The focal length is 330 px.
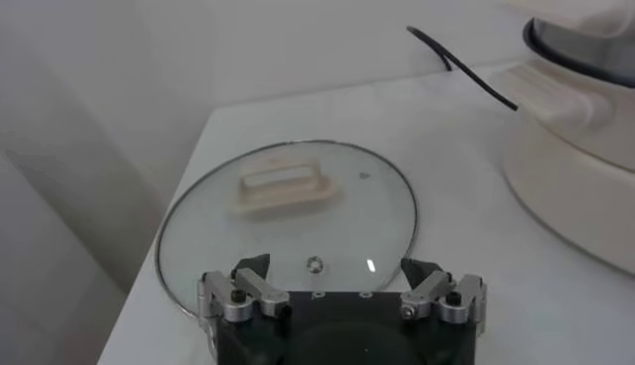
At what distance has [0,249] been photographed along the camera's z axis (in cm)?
47.0

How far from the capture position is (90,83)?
56.7cm

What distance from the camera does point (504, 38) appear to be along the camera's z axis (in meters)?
0.587

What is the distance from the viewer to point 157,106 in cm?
60.4

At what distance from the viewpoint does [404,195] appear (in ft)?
1.178

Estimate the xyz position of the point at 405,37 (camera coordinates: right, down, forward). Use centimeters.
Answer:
(15.1, -25.8, 57.1)

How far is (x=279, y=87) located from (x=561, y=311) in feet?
1.713

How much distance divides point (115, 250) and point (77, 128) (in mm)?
342

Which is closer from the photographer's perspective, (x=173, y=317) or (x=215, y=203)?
(x=173, y=317)

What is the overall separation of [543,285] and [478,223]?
3.01 inches

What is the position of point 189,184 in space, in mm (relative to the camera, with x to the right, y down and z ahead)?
(-170, 1, 425)

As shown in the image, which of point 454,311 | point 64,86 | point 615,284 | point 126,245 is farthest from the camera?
point 126,245

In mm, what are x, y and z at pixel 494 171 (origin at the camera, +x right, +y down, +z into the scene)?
(204, -15, 378)

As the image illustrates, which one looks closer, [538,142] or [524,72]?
[524,72]

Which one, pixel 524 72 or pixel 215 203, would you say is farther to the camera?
pixel 215 203

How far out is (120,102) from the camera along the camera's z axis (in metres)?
0.592

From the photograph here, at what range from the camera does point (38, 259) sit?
1.712 feet

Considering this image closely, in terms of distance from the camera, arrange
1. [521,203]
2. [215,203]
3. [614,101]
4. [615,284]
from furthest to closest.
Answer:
[215,203] > [521,203] > [615,284] > [614,101]

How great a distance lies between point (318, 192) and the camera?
0.336 metres

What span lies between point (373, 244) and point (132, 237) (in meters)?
0.699

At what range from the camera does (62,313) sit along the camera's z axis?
554mm

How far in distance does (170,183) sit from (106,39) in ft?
0.973

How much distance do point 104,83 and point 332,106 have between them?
1.324 ft
